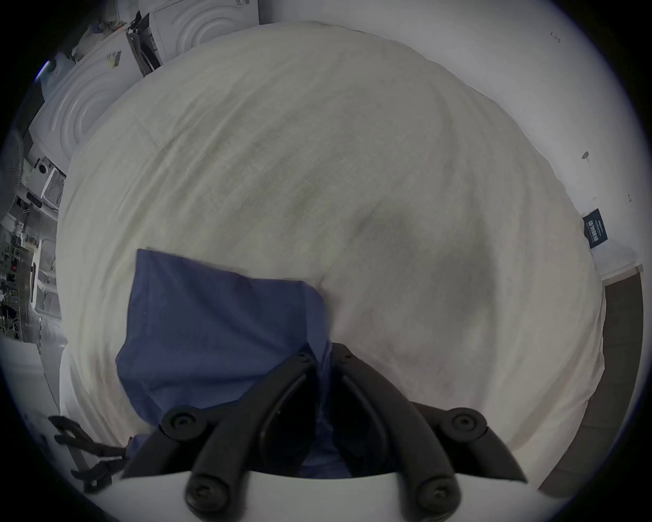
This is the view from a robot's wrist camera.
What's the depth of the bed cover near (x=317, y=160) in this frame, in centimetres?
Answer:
14.6
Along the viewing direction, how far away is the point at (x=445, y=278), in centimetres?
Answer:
12.9
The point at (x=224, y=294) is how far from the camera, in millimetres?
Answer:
111
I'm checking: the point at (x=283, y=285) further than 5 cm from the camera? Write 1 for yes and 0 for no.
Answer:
1
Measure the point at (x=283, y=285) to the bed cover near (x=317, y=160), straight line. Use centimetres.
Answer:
10.4
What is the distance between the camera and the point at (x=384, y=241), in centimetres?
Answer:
13.2
